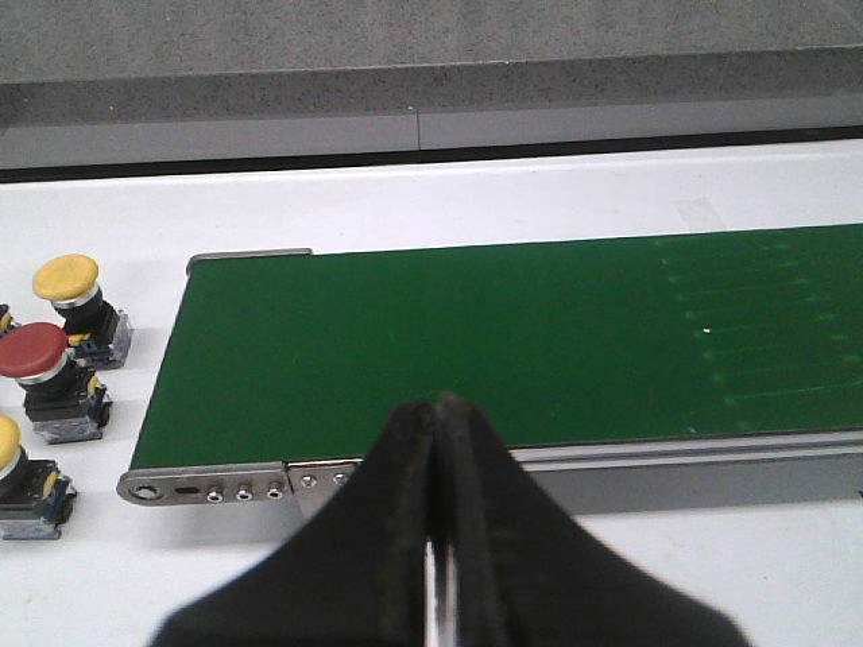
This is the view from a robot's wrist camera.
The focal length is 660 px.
The Euclidean distance from the green conveyor belt at (699, 336) to the yellow button at (64, 276) measures 0.37m.
Edge to edge, the yellow button at (64, 276) spans 0.04m.
The distance between the camera and the yellow button at (64, 276) comes out to 0.41m.
